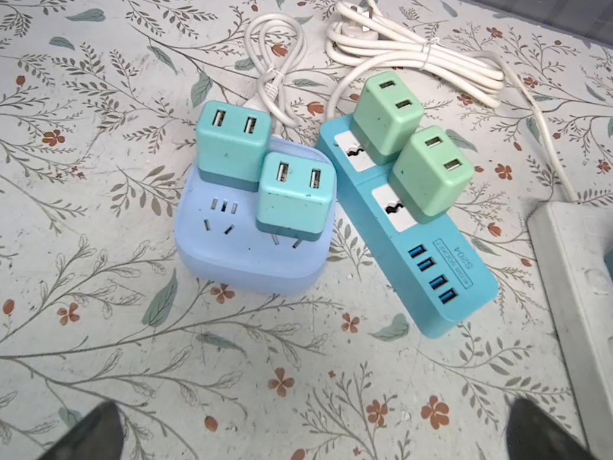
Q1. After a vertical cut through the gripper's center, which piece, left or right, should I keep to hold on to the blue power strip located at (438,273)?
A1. right

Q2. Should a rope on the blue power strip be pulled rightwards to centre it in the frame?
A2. no

